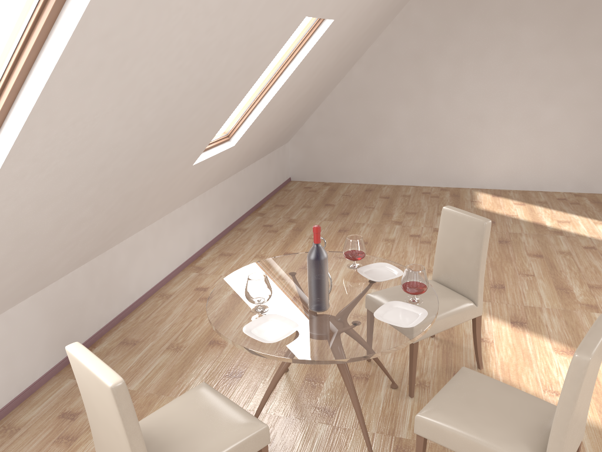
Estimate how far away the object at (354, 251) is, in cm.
304.7
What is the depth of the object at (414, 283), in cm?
262.1
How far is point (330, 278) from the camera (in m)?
2.65
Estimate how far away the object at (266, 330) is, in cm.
241.1
